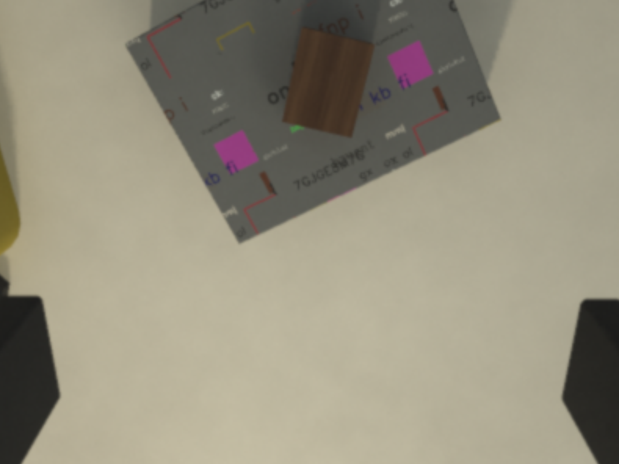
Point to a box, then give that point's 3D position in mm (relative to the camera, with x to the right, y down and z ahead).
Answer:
(251,55), at (-30, -90, 331)

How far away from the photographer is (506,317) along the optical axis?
43.2 cm

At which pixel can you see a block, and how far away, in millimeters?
(328, 82), 315 millimeters

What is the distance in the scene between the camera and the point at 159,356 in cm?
44.7

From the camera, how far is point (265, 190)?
1.162 feet

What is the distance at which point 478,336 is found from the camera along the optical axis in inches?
17.20

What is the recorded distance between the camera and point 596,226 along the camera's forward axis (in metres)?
0.41

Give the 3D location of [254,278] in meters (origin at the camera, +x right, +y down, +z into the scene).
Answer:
(-0.036, 0.031, 0.426)

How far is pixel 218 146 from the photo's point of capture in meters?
0.35

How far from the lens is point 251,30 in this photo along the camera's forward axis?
0.33 metres

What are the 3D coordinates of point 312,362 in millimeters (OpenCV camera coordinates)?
(2, 91, 446)

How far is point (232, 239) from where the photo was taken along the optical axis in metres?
0.42

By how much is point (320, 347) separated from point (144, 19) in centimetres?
23.6
